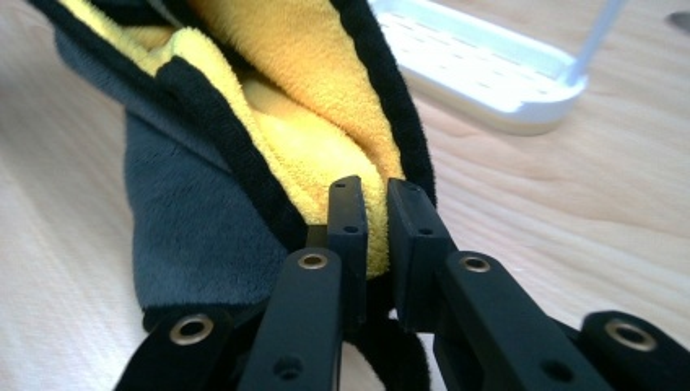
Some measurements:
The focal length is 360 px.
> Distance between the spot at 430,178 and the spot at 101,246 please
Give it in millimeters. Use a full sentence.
Taking depth into account, the spot at 430,178 and the spot at 101,246 are 154 millimeters apart.
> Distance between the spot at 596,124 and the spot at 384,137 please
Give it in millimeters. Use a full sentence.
Taking depth into account, the spot at 596,124 and the spot at 384,137 are 181 millimeters apart.
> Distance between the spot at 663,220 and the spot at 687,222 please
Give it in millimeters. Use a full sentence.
Taking depth into account, the spot at 663,220 and the spot at 687,222 are 11 millimeters apart.
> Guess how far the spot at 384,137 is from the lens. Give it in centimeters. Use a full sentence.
The distance from the camera to the spot at 384,137 is 11.1 centimeters.
